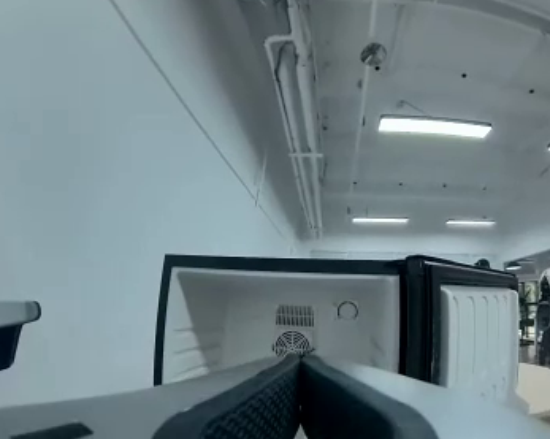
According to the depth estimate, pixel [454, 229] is 4.9 m from the camera.
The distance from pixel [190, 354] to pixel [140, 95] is 1.0 m.
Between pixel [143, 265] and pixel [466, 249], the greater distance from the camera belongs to pixel [466, 249].
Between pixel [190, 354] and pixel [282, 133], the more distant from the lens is pixel [282, 133].
